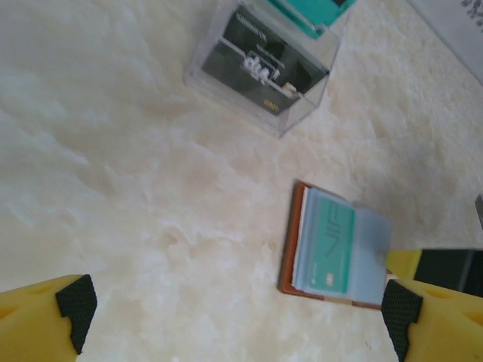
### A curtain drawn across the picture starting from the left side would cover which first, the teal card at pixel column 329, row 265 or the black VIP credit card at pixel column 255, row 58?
the black VIP credit card

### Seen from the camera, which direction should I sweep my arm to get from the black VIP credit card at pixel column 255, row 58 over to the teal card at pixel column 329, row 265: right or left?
right

